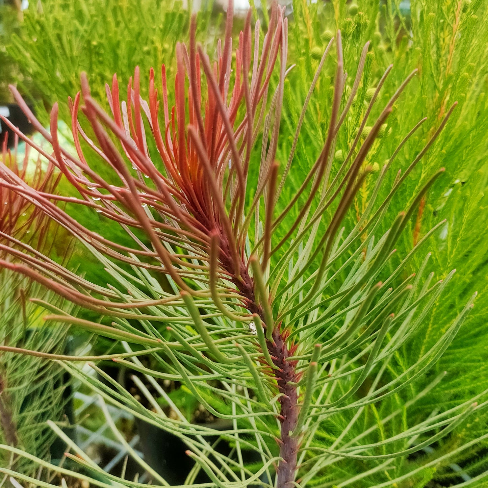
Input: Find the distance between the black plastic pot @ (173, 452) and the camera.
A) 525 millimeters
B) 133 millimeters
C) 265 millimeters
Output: A
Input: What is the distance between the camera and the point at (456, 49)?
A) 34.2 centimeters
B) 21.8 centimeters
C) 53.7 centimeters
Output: A
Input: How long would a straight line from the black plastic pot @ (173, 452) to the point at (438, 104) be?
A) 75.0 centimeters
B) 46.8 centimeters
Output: B
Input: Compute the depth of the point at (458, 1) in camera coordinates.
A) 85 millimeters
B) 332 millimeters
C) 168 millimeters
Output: B
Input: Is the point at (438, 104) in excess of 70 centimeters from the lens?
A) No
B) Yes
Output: A
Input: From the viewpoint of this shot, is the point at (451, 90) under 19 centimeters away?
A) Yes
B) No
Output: B
